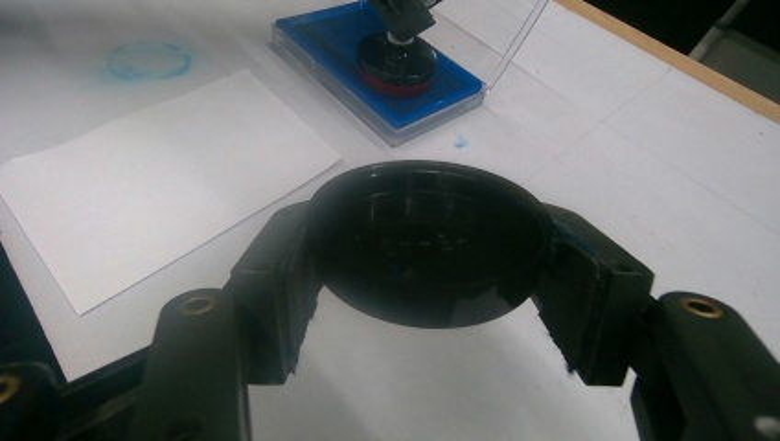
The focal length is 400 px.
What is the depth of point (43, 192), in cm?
18.9
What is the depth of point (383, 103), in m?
0.247
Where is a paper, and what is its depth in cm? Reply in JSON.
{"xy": [126, 197], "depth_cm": 19.4}
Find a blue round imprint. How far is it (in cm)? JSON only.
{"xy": [144, 59], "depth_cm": 26.0}
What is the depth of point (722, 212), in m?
0.259
